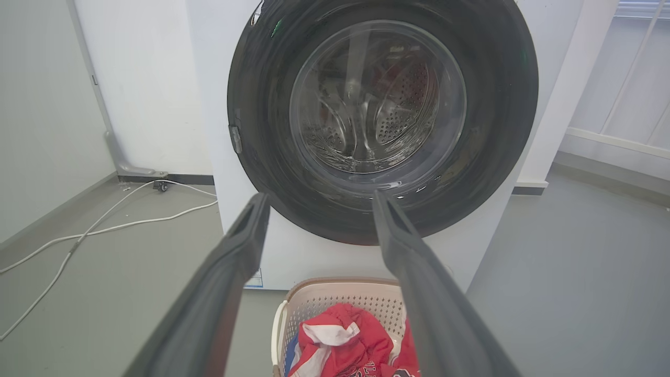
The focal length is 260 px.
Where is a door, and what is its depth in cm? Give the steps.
Location: (252, 104)
Opposite edges: (229, 122), (531, 122)
Size in the image = 531 - 229 = 302 px
Physical size: about 48.6 cm
Depth = focal length * physical size / size in the image = 260 * 48.6 / 302 = 41.8 cm
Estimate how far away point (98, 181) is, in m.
1.030
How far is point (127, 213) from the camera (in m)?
0.978
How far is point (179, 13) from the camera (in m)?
0.854
